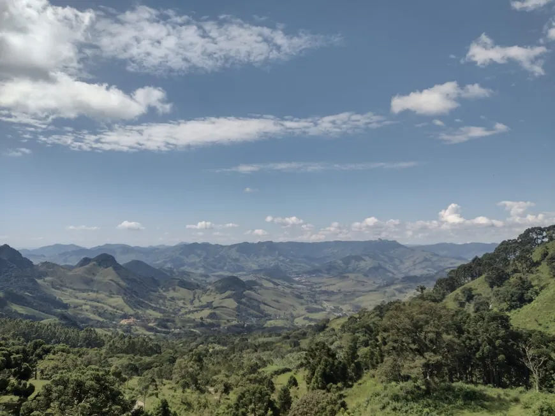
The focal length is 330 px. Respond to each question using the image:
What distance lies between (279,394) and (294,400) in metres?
3.20

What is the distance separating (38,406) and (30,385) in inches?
830

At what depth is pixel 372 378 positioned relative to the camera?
6856 centimetres

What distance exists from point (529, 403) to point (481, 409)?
6.26 meters

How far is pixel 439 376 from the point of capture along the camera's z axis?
60500mm

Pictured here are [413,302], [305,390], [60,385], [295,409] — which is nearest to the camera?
[60,385]

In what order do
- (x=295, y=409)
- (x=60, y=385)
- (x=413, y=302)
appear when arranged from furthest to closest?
1. (x=413, y=302)
2. (x=295, y=409)
3. (x=60, y=385)

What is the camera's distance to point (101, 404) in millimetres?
42406

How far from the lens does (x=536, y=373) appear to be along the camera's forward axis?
52375 mm

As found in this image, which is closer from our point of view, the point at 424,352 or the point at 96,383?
the point at 96,383

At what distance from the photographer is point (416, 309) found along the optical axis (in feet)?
173

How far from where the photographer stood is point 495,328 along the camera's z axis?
64.0 m

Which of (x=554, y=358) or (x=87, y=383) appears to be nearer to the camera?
(x=87, y=383)

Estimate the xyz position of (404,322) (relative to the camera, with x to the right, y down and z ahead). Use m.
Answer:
(20.21, 18.24, 51.69)

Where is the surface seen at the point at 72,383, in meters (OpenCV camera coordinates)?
(-25.64, 22.01, 40.69)

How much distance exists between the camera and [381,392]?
56281mm

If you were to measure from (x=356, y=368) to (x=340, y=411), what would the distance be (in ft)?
87.1

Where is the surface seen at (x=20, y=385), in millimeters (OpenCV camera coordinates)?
(-43354, 29977, 54812)

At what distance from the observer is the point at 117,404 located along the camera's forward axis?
4472cm

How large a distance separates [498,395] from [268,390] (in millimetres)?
39887

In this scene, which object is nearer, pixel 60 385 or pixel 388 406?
pixel 60 385

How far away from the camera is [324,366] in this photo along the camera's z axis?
7006 cm

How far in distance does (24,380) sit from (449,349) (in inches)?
3134
